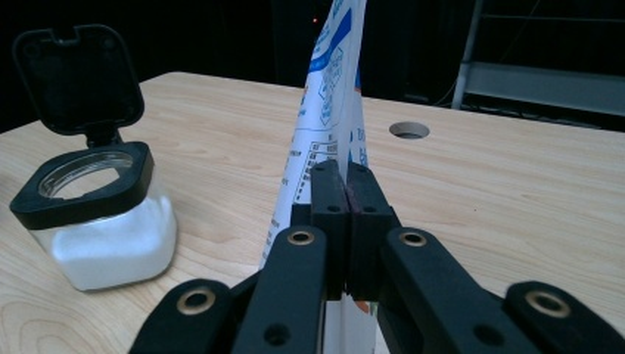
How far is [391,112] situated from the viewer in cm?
45.0

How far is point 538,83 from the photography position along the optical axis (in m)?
1.319

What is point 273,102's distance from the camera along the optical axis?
1.685ft

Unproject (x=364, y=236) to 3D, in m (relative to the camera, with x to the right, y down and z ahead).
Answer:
(0.013, 0.015, 0.078)

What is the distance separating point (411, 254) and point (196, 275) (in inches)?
8.31

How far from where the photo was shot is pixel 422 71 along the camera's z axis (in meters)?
1.694

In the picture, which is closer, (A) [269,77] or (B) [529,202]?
(B) [529,202]

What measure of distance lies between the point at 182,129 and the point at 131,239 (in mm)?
264

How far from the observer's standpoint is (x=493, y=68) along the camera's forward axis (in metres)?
1.392

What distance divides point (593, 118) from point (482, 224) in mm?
1455

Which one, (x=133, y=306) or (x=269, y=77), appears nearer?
(x=133, y=306)

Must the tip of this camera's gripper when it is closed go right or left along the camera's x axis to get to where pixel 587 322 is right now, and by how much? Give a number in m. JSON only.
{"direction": "right", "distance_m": 0.035}

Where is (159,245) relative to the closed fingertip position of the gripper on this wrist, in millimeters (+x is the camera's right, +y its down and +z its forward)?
(-119, 43, 119)

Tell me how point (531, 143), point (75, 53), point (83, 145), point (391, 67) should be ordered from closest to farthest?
point (75, 53), point (531, 143), point (83, 145), point (391, 67)

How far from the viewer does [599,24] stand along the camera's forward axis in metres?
1.166

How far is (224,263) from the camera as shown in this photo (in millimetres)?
247

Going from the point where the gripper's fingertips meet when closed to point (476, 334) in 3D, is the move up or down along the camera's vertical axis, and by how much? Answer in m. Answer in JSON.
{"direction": "down", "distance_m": 0.018}

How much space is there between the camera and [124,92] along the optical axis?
24.3cm

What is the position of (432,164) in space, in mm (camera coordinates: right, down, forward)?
(127, -13, 338)

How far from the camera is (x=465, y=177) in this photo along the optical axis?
31.7 cm

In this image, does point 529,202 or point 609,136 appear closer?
point 529,202

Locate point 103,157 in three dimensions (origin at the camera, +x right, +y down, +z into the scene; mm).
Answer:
(-156, -15, 238)

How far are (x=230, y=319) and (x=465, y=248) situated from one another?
22.9 centimetres

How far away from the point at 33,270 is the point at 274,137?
0.875 feet

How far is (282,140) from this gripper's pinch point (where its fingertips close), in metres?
0.299

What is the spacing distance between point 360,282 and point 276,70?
159.5 cm

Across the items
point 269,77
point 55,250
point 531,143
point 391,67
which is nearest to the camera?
point 55,250
